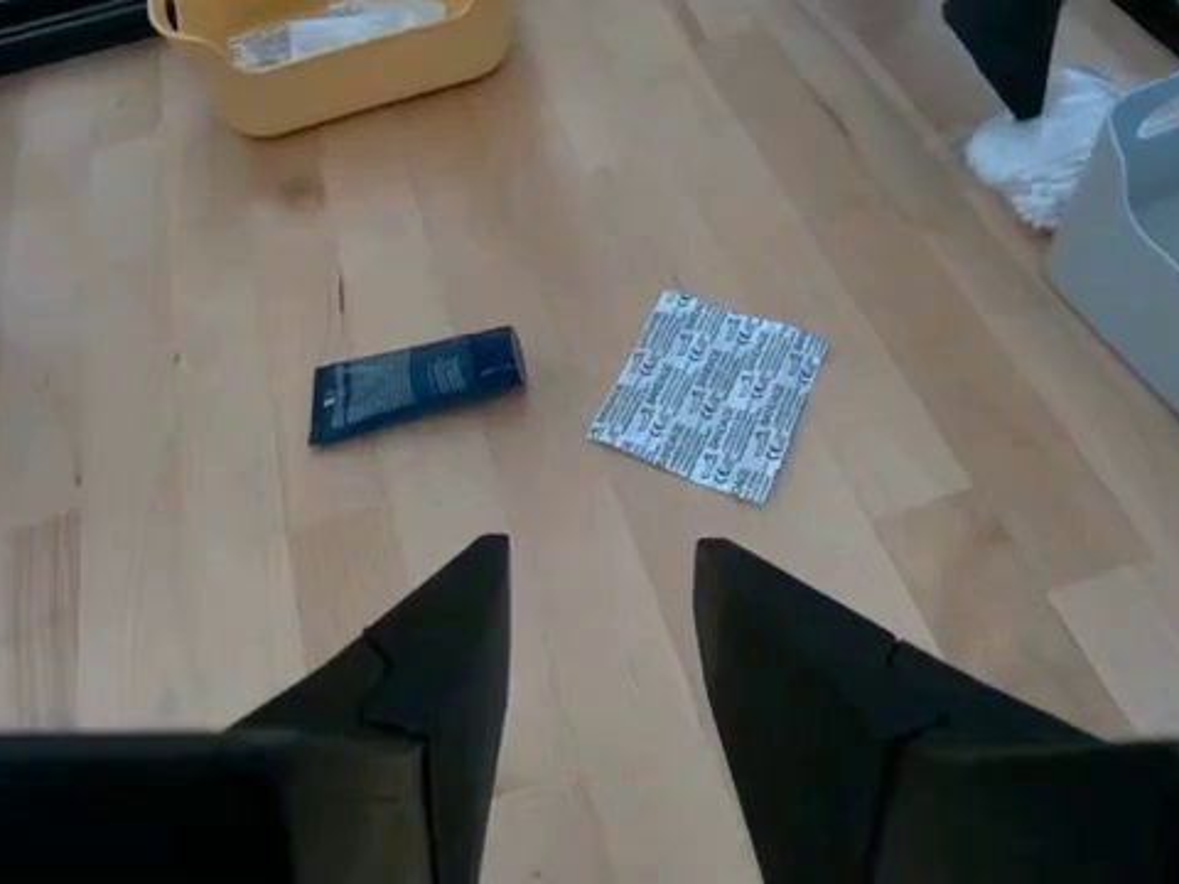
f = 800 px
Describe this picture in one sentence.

A black gripper is over a light wooden surface with a dark blue tube and a silvery printed packet lying on it, a yellow basket behind them and a grey one at the right.

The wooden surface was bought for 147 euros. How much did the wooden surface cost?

The wooden surface cost 147 euros.

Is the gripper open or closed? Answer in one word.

Open

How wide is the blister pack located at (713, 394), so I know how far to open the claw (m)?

Around 0.080 metres

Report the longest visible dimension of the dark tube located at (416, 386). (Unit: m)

Around 0.102 metres

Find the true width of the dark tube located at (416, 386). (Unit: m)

Around 0.034 metres

